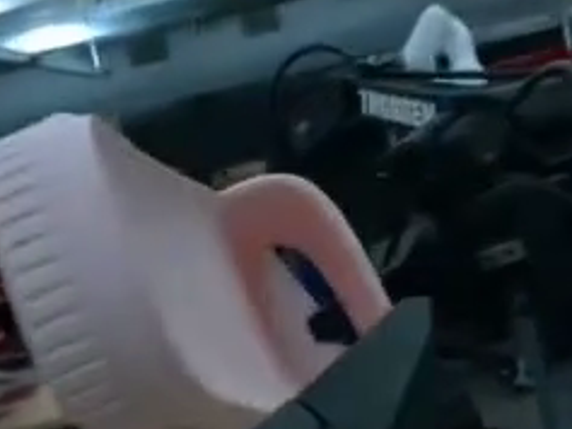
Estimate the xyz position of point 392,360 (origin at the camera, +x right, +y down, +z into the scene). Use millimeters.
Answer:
(12, 16, 85)

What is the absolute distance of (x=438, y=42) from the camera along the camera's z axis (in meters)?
2.397

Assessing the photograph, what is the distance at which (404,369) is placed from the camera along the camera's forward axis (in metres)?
0.082

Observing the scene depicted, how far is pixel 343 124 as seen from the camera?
0.605 m

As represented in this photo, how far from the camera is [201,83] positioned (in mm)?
5143

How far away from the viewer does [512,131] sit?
438mm

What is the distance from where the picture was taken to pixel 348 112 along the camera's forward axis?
0.603 meters

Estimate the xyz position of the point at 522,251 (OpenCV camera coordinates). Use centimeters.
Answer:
(11.2, 1.8, 35.9)

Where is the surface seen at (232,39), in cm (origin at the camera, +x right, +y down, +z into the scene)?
(-31.3, -111.3, 511.8)

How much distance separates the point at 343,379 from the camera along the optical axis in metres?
0.080

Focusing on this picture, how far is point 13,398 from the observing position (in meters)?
2.477

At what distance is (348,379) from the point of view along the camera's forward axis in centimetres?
8.1

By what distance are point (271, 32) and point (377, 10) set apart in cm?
69.3
